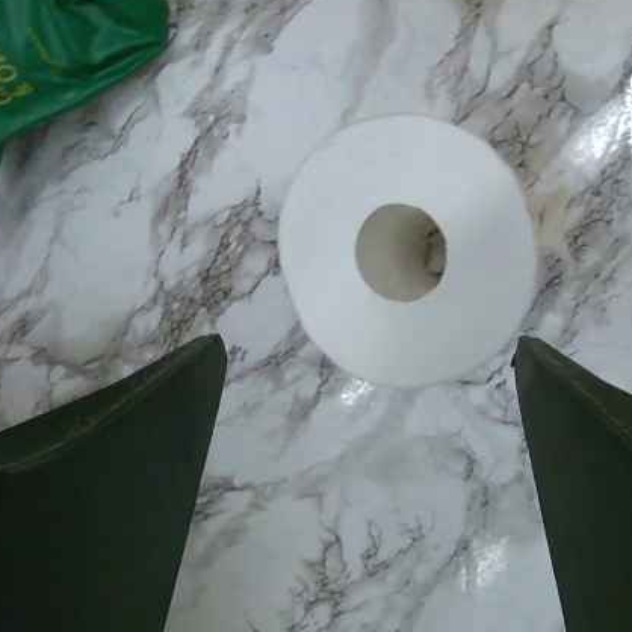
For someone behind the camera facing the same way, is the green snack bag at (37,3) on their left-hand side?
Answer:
yes
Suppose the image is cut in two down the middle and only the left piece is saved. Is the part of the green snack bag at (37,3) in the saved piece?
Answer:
yes
